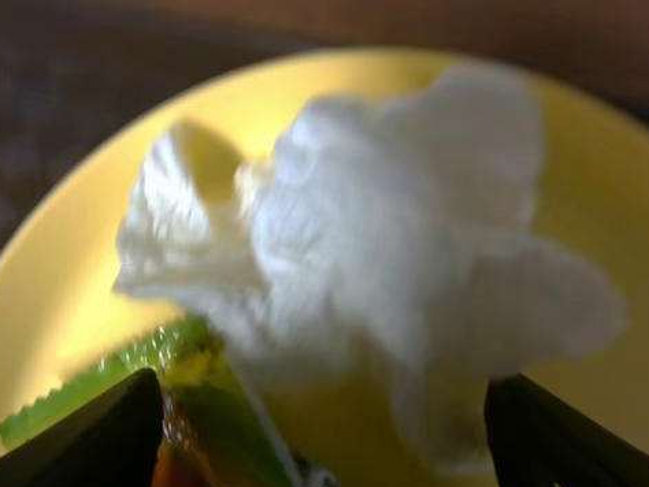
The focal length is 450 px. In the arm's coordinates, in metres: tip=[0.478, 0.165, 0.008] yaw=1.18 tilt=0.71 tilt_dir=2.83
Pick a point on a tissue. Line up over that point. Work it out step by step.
Tissue: pixel (326, 271)
Spot straight below the gripper: (315, 405)
Gap right in the image: about 0.004 m
Gap up in the image: about 0.028 m
Image right, in the arm's axes = (cos(yaw), sin(yaw)) = (cos(1.18), sin(1.18)) = (0.381, 0.925)
Image up, in the arm's axes = (-sin(yaw), cos(yaw)) = (-0.925, 0.381)
Move = gap right * image right + gap up * image up = 0.004 * (0.381, 0.925) + 0.028 * (-0.925, 0.381) = (-0.024, 0.014) m
New position = tip + move = (0.478, 0.165) + (-0.024, 0.014) = (0.454, 0.179) m
Distance to move = sqrt((-0.024)^2 + 0.014^2) = 0.028 m
Lined up to begin with (within 0.02 m)? 0.028 >= 0.02, so no
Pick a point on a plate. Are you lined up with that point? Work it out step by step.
Plate: pixel (637, 209)
Spot straight below the gripper: (315, 405)
Gap right in the image: about 0.074 m
Gap up in the image: about 0.043 m
Image right, in the arm's axes = (cos(yaw), sin(yaw)) = (cos(1.18), sin(1.18)) = (0.381, 0.925)
Image up, in the arm's axes = (-sin(yaw), cos(yaw)) = (-0.925, 0.381)
Move = gap right * image right + gap up * image up = 0.074 * (0.381, 0.925) + 0.043 * (-0.925, 0.381) = (-0.012, 0.085) m
New position = tip + move = (0.478, 0.165) + (-0.012, 0.085) = (0.466, 0.250) m
Distance to move = sqrt((-0.012)^2 + 0.085^2) = 0.086 m
Lined up (within 0.02 m)? 0.086 >= 0.02, so no
